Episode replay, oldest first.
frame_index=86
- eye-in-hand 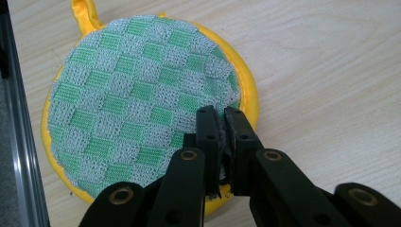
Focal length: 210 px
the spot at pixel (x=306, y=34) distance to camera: 0.134 m.
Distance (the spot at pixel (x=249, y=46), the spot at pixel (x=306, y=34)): 0.037 m.
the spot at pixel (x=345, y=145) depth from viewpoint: 0.119 m.
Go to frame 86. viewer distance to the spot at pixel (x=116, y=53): 0.118 m.
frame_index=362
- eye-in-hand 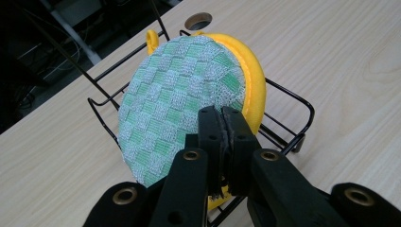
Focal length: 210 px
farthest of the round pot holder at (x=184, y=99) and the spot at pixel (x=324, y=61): The spot at pixel (x=324, y=61).
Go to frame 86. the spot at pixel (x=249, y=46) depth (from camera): 0.138 m.
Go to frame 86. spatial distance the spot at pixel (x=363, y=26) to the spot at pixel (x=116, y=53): 0.155 m.
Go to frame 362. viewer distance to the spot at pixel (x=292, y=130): 0.212 m.
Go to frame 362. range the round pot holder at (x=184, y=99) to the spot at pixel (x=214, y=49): 0.038 m.
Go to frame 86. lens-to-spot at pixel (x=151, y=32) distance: 0.120 m.
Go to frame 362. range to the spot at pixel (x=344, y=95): 0.218 m.
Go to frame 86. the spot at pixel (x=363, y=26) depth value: 0.130 m.
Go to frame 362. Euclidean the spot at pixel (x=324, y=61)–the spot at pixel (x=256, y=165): 0.236 m.
